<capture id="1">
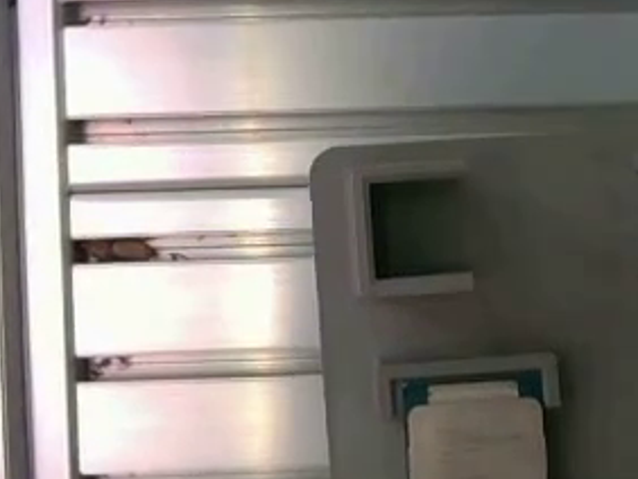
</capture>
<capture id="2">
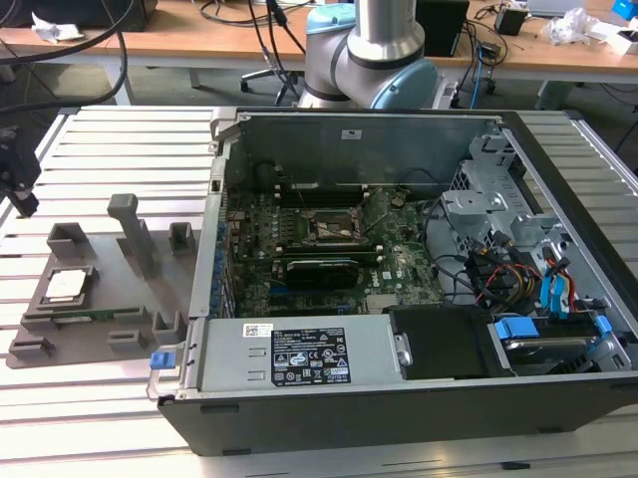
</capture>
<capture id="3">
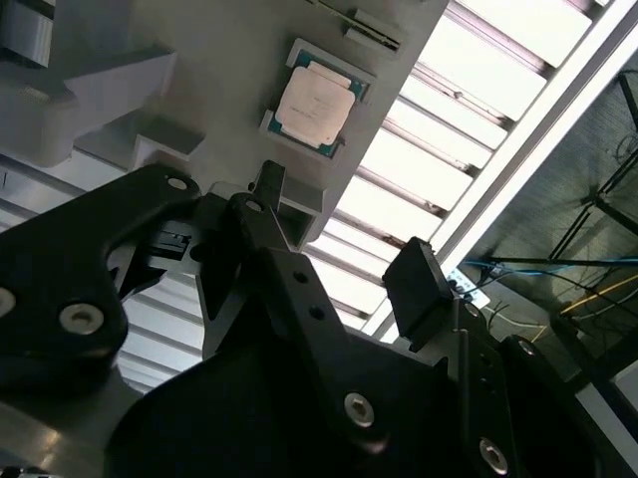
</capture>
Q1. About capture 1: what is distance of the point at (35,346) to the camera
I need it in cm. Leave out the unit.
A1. 30.8

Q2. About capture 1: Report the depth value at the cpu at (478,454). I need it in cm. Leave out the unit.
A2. 27.8

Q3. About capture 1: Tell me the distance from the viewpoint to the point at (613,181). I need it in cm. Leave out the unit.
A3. 28.7

